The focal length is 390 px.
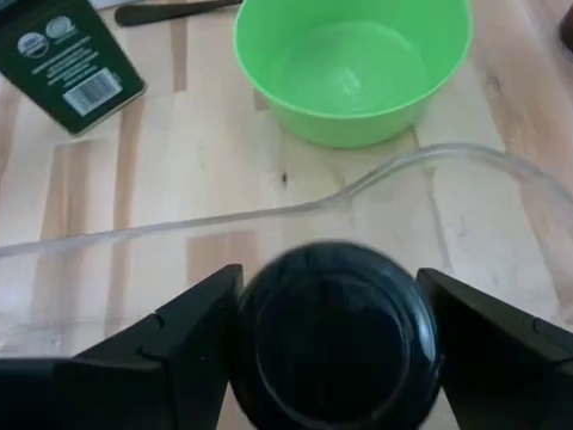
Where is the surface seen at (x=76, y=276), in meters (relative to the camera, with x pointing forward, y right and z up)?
(0.214, -0.114, -0.034)

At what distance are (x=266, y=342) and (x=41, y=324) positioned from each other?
0.180 meters

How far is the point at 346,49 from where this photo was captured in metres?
0.245

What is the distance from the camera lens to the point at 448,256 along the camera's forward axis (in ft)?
0.627

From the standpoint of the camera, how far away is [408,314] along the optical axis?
0.257 ft

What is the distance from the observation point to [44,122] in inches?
10.25

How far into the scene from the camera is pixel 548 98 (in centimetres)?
21.7

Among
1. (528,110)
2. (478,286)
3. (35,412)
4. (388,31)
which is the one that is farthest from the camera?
(388,31)

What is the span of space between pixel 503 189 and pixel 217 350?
0.591ft

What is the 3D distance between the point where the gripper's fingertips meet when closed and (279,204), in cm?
11.0

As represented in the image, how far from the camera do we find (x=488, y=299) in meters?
0.083

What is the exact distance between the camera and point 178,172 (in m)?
0.231

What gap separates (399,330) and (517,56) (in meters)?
0.227

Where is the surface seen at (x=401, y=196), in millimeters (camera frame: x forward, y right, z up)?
(206, 62, 10)

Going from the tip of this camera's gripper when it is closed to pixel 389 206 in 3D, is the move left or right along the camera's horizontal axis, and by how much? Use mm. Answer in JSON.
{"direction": "right", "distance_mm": 42}

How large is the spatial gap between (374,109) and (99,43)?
0.524 feet

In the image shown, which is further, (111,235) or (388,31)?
(388,31)

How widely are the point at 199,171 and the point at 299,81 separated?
0.270 feet

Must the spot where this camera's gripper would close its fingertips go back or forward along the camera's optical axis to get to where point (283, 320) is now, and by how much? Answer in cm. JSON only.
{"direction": "back", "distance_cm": 2.8}

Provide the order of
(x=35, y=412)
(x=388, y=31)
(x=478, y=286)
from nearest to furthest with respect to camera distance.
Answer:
(x=35, y=412) < (x=478, y=286) < (x=388, y=31)

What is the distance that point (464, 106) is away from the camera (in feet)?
0.731

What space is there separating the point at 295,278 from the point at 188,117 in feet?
0.624

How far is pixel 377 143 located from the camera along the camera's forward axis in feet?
0.723

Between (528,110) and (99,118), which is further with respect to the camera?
(99,118)

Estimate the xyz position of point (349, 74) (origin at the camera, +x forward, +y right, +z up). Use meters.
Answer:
(0.239, 0.039, 0.086)

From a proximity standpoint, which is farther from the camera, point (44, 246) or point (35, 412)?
point (44, 246)

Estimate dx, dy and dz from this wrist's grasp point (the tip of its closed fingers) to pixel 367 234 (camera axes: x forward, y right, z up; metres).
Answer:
(0.092, 0.029, 0.009)
